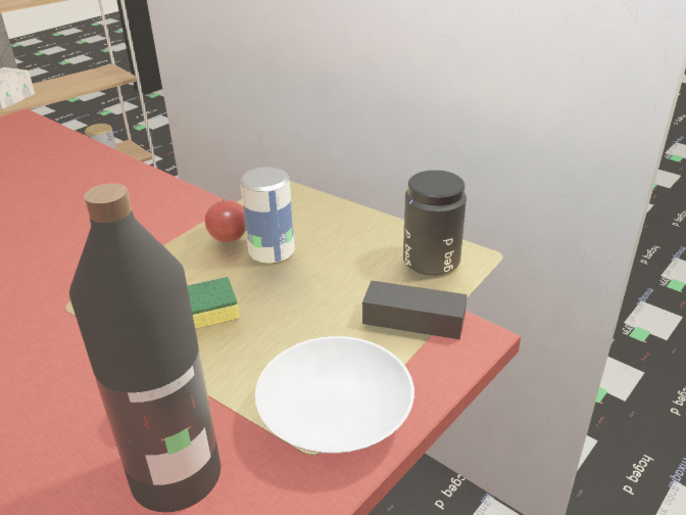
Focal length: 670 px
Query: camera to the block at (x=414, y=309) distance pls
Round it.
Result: around 0.80m
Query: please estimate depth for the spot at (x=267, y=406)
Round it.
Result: around 0.70m
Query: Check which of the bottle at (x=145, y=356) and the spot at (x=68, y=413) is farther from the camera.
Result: the spot at (x=68, y=413)
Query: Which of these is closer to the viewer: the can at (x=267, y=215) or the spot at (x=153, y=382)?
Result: the spot at (x=153, y=382)
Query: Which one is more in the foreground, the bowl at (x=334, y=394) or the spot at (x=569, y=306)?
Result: the bowl at (x=334, y=394)
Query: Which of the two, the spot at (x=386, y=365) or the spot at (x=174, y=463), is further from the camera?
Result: the spot at (x=386, y=365)
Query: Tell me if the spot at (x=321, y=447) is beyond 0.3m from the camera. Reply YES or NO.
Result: YES
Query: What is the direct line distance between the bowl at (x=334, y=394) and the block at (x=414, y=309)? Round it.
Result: around 0.15m
